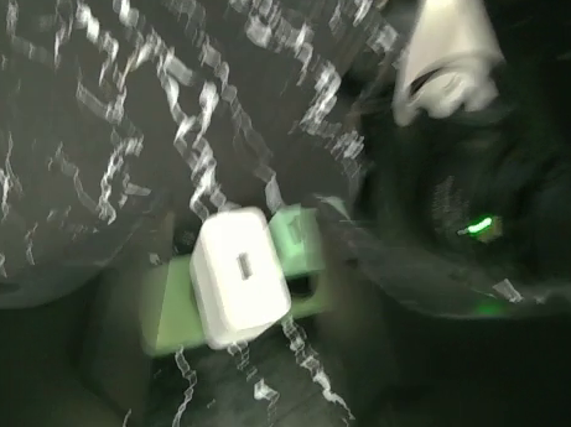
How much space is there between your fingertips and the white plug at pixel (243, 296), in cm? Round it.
9

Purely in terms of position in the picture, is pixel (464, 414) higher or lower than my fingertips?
lower

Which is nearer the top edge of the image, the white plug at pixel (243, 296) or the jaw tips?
the jaw tips

